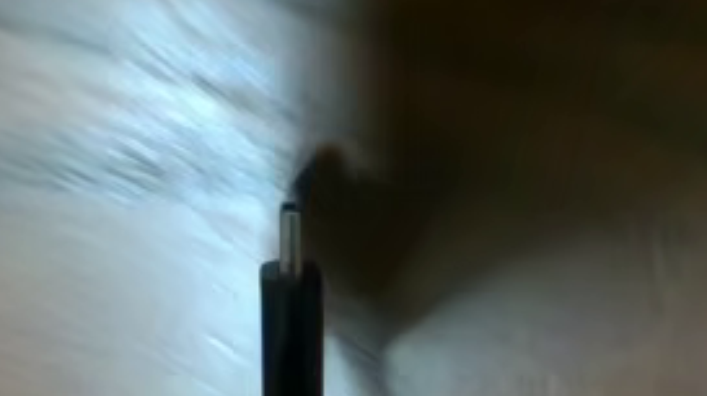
1. Tell me the distance from the camera to the spot at pixel x=304, y=128. Answer in metres. Tell me briefly.
The spot at pixel x=304, y=128 sits 0.088 meters from the camera.
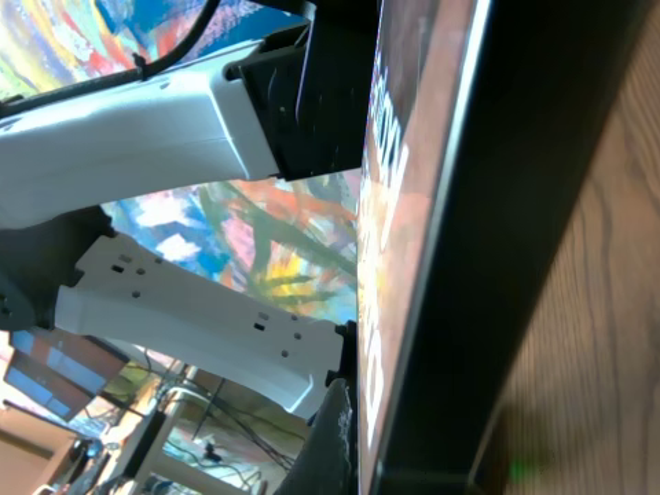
2. Tell me the distance from the camera to the spot at pixel x=252, y=358. Answer in metres. Tell me briefly.
The spot at pixel x=252, y=358 sits 0.318 meters from the camera.
